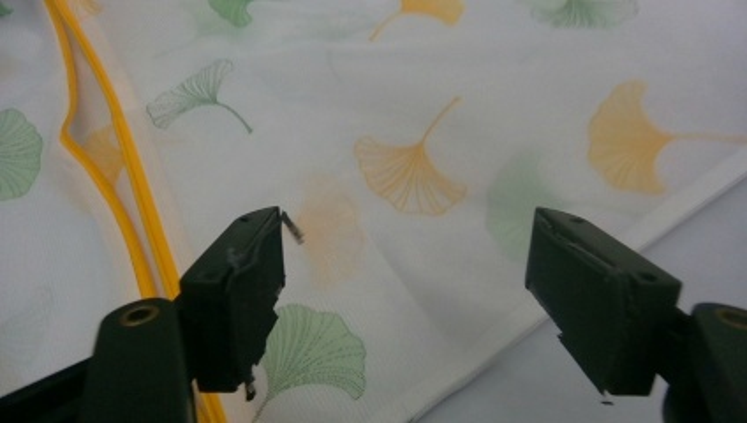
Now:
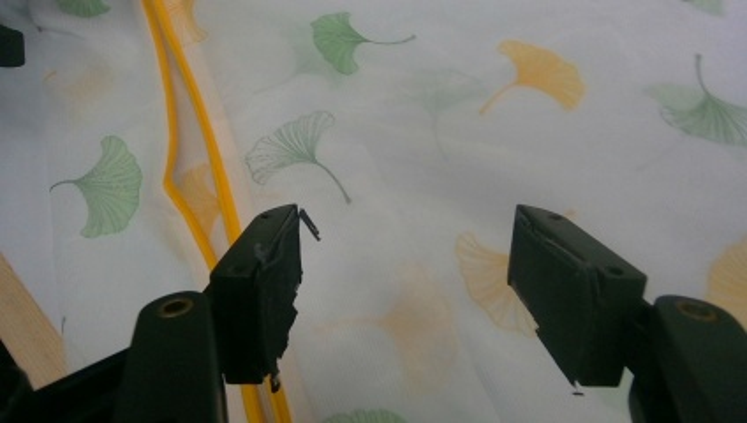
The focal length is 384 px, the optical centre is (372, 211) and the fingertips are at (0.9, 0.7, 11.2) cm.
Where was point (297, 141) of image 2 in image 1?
[199, 90]
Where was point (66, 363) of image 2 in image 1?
out of view
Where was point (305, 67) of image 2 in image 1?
[203, 27]
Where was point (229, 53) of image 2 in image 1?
[129, 26]
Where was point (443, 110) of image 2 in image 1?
[335, 43]
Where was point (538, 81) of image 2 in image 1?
[421, 7]
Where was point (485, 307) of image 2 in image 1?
[387, 197]
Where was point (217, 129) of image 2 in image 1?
[120, 92]
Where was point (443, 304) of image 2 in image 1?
[346, 201]
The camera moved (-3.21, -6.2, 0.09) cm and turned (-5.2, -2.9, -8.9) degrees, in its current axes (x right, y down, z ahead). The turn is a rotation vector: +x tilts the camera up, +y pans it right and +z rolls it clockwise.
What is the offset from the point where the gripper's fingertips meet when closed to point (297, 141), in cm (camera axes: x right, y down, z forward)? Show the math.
Same point in image 1: (199, 90)
Lens distortion: small
Corrected for the turn = (199, 90) rotated by (5.2, 2.9, 8.9) degrees = (240, 29)
Shift in y = 29 - 141 = -112 px
Pixels from centre = 29 - 211 = -182 px
Depth = (focal length * move down - pixels from centre * move ahead) / shift = (384 * (-6.2) - (-182) * 0.09) / (-112) = (-2380.8 - (-16.38)) / (-112) = -2364.42 / (-112) = 21.1 cm
Right of the camera = (x - centre x) * depth / focal length = (297 - 372) * 21.1 / 384 = -4.1 cm
Down from the camera = (y - centre y) * depth / focal length = (141 - 211) * 21.1 / 384 = -3.8 cm
Offset = (right, down, depth) - fingertips = (-4.1, -3.8, 21.1) - (0.9, 0.7, 11.2) = (-5.0, -4.5, 9.9) cm
Would closing now pinch that exact spot? no
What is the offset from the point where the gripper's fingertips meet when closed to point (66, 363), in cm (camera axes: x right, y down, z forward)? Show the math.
Same point in image 1: out of view, so can't triangulate
Depth by eye ~ 17.2 cm
Right of the camera ~ -13.9 cm
Down from the camera ~ 6.9 cm
Offset = (right, down, depth) - fingertips = (-13.9, 6.9, 17.2) - (0.9, 0.7, 11.2) = (-14.8, 6.2, 6.0) cm
Would closing now pinch that exact spot? no
